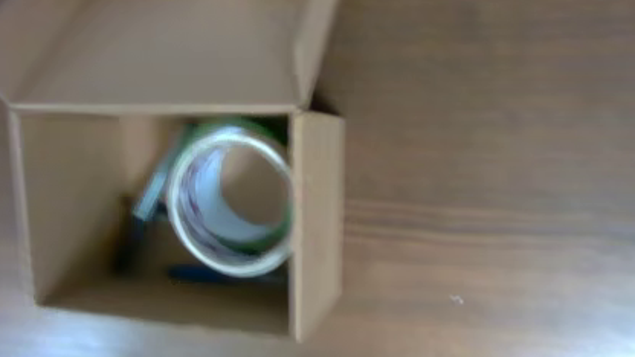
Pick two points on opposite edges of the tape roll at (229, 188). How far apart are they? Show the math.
Physical size ≈ 9.9 cm
Edges: (225, 273), (233, 120)
Size in the image = √((233 - 225)² + (273 - 120)²) = 153 px
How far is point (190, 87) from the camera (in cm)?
30.7
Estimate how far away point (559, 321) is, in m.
0.36
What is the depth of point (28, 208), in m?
0.32
